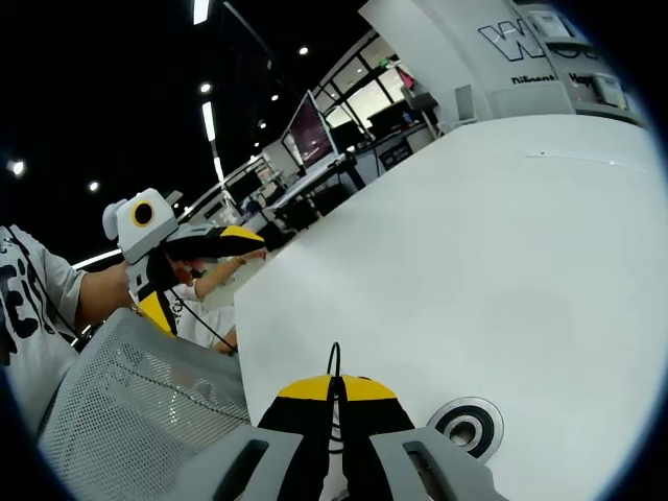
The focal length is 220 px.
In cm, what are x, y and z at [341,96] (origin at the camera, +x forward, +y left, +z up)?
(308.6, -10.1, 302.8)

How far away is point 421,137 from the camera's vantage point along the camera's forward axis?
1836mm

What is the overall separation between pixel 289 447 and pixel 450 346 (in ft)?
0.419

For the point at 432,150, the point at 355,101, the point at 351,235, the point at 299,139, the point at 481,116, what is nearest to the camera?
the point at 351,235

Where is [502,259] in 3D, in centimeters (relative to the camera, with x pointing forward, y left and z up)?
(15.8, -14.9, 0.7)

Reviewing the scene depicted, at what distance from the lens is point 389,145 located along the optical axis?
5.788 ft

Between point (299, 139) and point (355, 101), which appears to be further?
point (355, 101)

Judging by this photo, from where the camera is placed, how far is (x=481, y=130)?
55.2cm

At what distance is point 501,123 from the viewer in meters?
0.522

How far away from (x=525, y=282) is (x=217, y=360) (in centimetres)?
36.0

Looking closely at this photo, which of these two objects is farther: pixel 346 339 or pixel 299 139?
pixel 299 139

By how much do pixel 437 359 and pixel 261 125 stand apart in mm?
4741

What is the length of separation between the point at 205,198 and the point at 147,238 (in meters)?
5.228

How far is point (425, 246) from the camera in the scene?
24.1 centimetres

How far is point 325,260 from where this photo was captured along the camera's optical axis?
362 millimetres

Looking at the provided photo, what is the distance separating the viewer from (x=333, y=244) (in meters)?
0.398

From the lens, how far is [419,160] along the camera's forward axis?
23.32 inches

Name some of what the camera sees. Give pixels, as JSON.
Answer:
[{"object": "thin black rubber ring", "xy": [334, 361]}]
